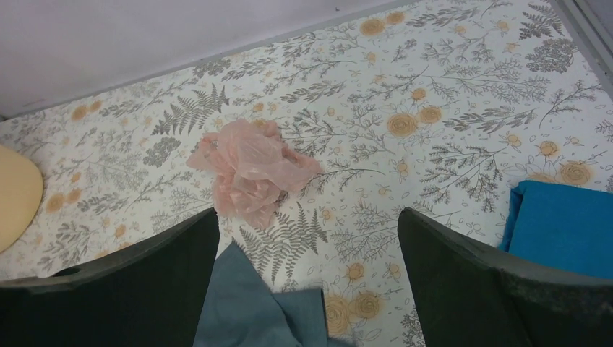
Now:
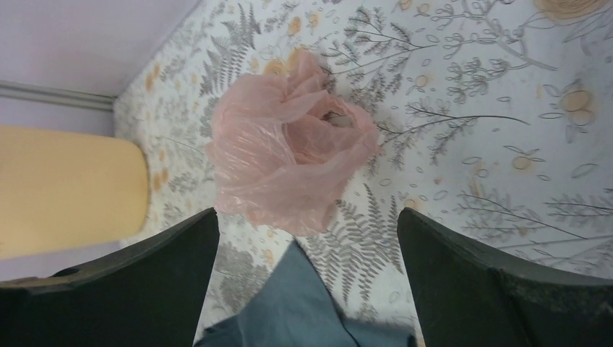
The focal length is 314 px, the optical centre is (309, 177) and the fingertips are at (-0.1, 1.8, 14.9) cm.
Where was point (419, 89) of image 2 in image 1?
[335, 153]
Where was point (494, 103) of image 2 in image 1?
[371, 164]
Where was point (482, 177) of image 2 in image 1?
[364, 198]
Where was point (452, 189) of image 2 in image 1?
[349, 204]
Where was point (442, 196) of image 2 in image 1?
[344, 208]
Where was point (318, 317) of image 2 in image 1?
[249, 295]
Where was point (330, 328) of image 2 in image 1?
[260, 301]
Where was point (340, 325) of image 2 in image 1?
[270, 297]
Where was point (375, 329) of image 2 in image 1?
[296, 293]
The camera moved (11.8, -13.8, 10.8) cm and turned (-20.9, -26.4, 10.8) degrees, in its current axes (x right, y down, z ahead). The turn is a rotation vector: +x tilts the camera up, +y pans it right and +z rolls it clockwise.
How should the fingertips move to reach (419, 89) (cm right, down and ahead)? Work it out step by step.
Same point in image 1: (335, 153)
Lens distortion: small
Corrected for the turn = (335, 153) rotated by (20.9, 26.4, -10.8) degrees = (493, -11)
Parallax in y = -11 - 89 = -100 px
Pixels from centre = -11 - 177 = -188 px
Depth = (focal length · move down - pixels from centre · move ahead) / parallax = (314 · (-13.8) - (-188) · 10.8) / (-100) = (-4333.2 - (-2030.4)) / (-100) = -2302.8 / (-100) = 23.0 cm
Right of the camera = (x - centre x) · depth / focal length = (419 - 309) · 23.0 / 314 = 8.1 cm
Down from the camera = (y - centre y) · depth / focal length = (89 - 177) · 23.0 / 314 = -6.4 cm
Offset = (right, down, depth) - fingertips = (8.1, -6.4, 23.0) - (-0.1, 1.8, 14.9) = (8.2, -8.2, 8.1) cm
If I closed now, would that point be between the fingertips? no
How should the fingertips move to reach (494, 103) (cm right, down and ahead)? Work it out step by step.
Same point in image 1: (371, 164)
Lens distortion: small
Corrected for the turn = (371, 164) rotated by (20.9, 26.4, -10.8) degrees = (551, -13)
Parallax in y = -13 - 103 = -116 px
Pixels from centre = -13 - 177 = -190 px
Depth = (focal length · move down - pixels from centre · move ahead) / parallax = (314 · (-13.8) - (-190) · 10.8) / (-116) = (-4333.2 - (-2052)) / (-116) = -2281.2 / (-116) = 19.7 cm
Right of the camera = (x - centre x) · depth / focal length = (494 - 309) · 19.7 / 314 = 11.6 cm
Down from the camera = (y - centre y) · depth / focal length = (103 - 177) · 19.7 / 314 = -4.6 cm
Offset = (right, down, depth) - fingertips = (11.6, -4.6, 19.7) - (-0.1, 1.8, 14.9) = (11.7, -6.4, 4.8) cm
If I closed now, would that point be between the fingertips? no
